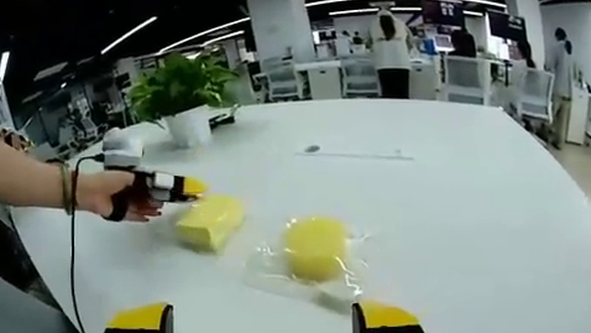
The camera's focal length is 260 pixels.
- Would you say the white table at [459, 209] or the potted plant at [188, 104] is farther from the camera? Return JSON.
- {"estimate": "potted plant"}
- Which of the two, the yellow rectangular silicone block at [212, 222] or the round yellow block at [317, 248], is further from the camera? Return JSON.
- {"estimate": "yellow rectangular silicone block"}
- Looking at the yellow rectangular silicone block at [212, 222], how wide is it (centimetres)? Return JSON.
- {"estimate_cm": 10.0}
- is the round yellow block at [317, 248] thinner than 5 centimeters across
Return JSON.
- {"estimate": false}
